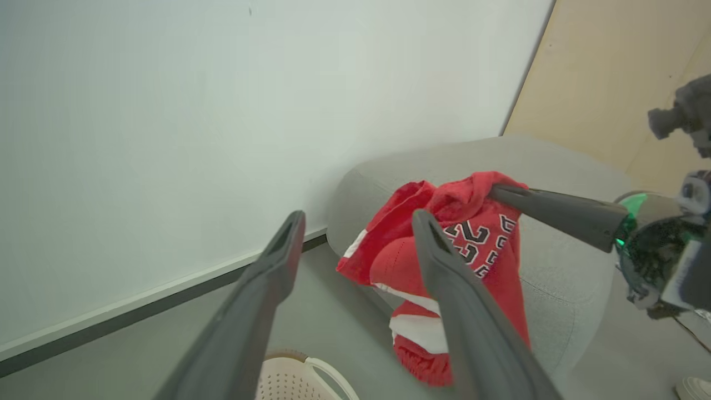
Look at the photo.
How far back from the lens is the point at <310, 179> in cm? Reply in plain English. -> 74.1 centimetres or so.
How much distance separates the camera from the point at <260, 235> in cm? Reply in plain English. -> That's 70.7 centimetres.
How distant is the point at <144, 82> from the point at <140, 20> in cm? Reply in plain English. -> Close to 8.5 centimetres.
